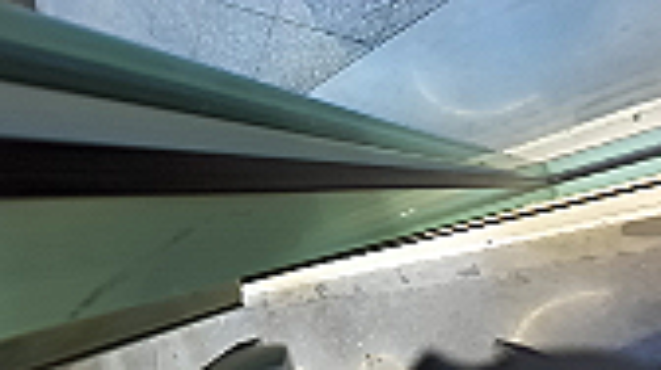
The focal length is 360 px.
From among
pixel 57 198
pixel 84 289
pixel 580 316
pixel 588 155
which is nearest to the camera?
pixel 57 198

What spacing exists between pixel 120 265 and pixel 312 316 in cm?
115.5

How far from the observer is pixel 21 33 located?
12.8 cm

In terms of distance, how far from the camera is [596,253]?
0.761 m

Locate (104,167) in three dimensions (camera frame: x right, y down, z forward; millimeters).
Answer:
(-79, -6, 124)

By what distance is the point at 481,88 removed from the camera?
92.6cm

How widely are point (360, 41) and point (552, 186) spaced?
2.232ft

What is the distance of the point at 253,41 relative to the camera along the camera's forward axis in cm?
118.6

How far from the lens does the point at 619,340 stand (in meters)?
0.744

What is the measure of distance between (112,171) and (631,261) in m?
0.934

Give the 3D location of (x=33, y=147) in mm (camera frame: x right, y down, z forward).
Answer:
(-90, -11, 109)

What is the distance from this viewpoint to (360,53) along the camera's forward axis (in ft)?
3.491

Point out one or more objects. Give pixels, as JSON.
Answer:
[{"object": "pale sill", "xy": [360, 281]}]

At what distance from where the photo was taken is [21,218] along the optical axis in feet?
0.375

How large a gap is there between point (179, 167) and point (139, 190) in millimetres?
17

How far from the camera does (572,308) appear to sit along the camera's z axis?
0.790 m

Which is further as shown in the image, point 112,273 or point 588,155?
point 588,155

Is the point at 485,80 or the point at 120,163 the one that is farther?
the point at 485,80
